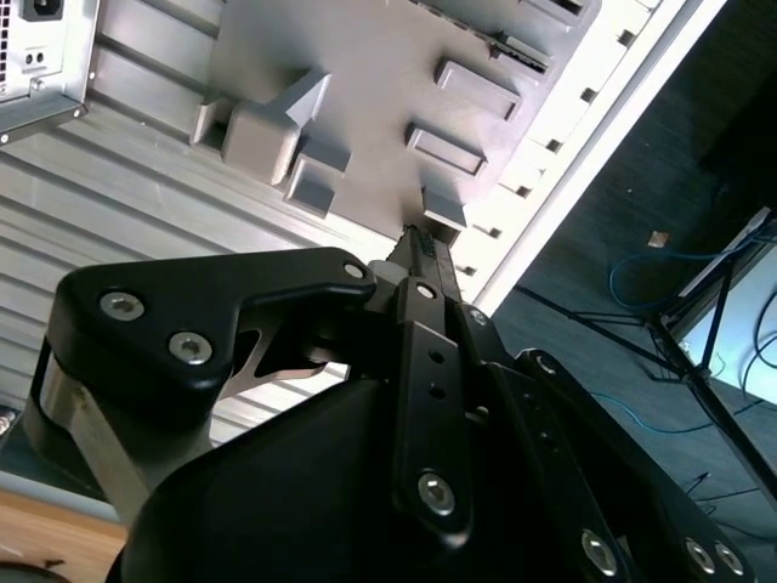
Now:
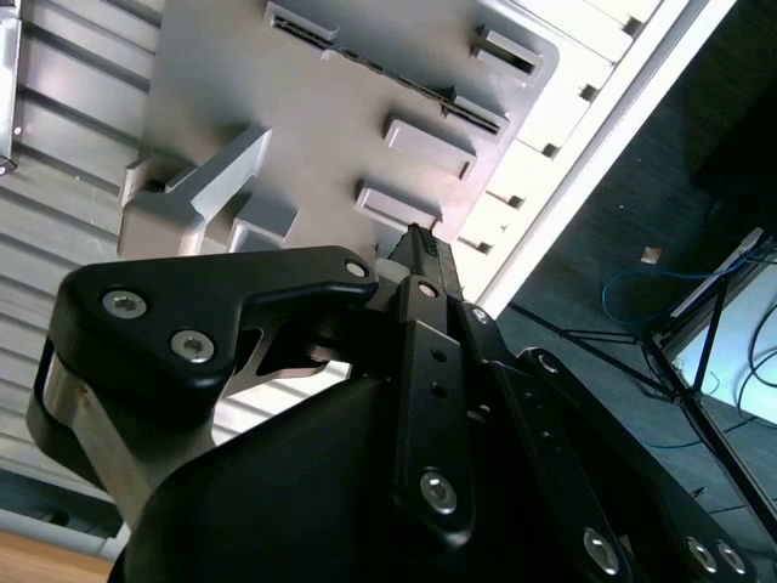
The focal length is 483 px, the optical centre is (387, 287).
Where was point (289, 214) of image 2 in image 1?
[344, 155]
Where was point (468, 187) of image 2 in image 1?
[512, 129]
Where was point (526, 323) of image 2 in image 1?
[534, 306]
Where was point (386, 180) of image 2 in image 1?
[436, 123]
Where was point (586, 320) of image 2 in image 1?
[594, 304]
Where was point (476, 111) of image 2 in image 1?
[526, 51]
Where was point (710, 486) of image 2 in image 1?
[716, 471]
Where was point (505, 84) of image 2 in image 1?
[550, 29]
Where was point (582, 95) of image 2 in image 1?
[619, 40]
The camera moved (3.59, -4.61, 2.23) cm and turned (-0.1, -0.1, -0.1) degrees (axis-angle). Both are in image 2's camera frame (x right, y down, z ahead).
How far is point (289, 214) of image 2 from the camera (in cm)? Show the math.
Match in image 1: (344, 155)
Lens distortion: small
With the camera's turn undone = (344, 155) rotated by (0.1, 0.1, 0.1) degrees = (345, 154)
Shift in y = 154 - 214 = -60 px
Pixels from centre = 154 - 287 = -133 px
Depth = (focal length · move down - pixels from centre · move ahead) / shift = (483 · (-4.61) - (-133) · 2.23) / (-60) = (-2226.63 - (-296.59)) / (-60) = -1930.04 / (-60) = 32.2 cm
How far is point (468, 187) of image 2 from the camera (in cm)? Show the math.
Match in image 1: (512, 129)
Lens distortion: small
With the camera's turn undone = (512, 129) rotated by (0.1, 0.1, 0.1) degrees = (513, 128)
Shift in y = 128 - 187 = -59 px
Pixels from centre = 128 - 287 = -159 px
Depth = (focal length · move down - pixels from centre · move ahead) / shift = (483 · (-4.61) - (-159) · 2.23) / (-59) = (-2226.63 - (-354.57)) / (-59) = -1872.06 / (-59) = 31.7 cm
